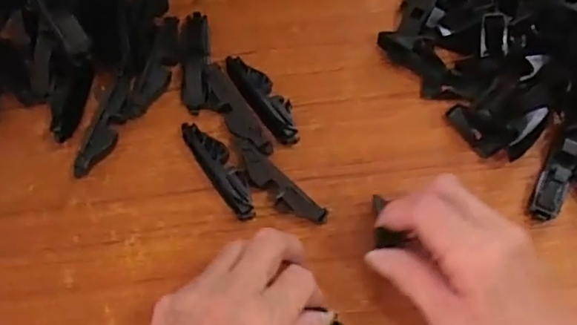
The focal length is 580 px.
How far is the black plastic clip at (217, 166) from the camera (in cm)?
39.6
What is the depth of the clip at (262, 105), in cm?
42.0
